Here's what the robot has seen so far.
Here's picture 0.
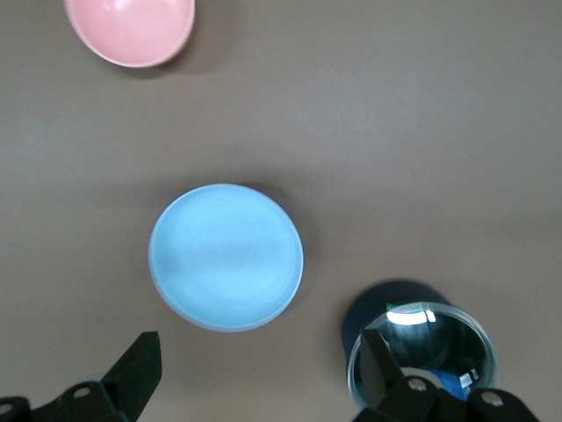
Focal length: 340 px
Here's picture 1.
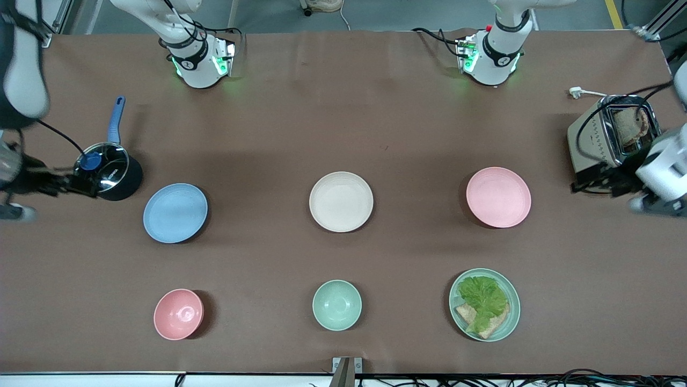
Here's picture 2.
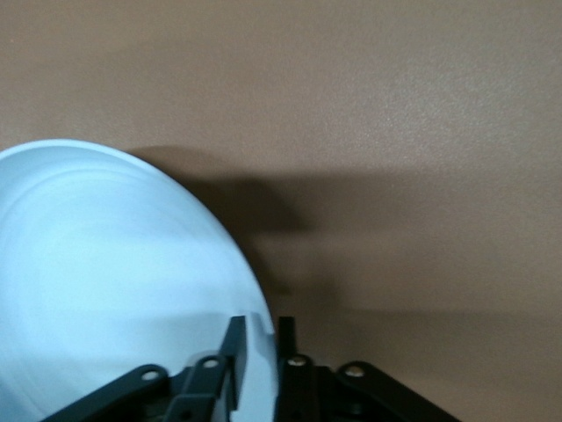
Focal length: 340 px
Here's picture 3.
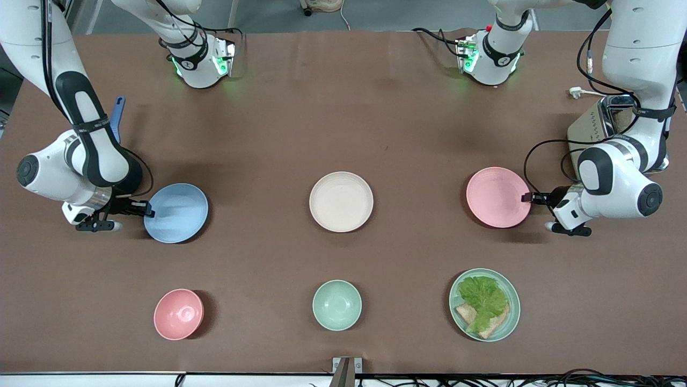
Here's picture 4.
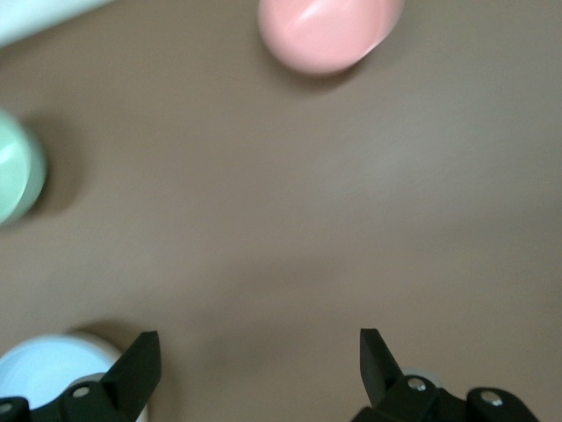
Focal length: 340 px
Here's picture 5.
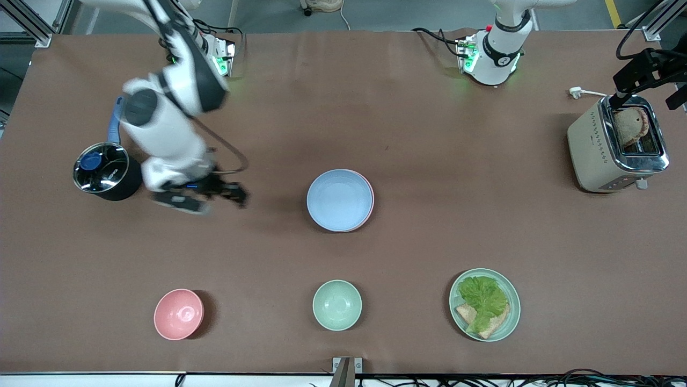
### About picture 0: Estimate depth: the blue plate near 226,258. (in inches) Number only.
17.4

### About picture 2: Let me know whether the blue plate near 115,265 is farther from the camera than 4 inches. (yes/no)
Yes

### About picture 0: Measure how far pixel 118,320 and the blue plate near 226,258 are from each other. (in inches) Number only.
7.1

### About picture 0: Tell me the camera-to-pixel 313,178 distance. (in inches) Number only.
16.9

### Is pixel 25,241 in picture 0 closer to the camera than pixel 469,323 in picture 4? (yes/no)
No

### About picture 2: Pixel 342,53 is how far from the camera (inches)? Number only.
5.8

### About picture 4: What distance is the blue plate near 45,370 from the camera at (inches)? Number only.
15.4

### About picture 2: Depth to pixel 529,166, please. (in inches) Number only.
5.5

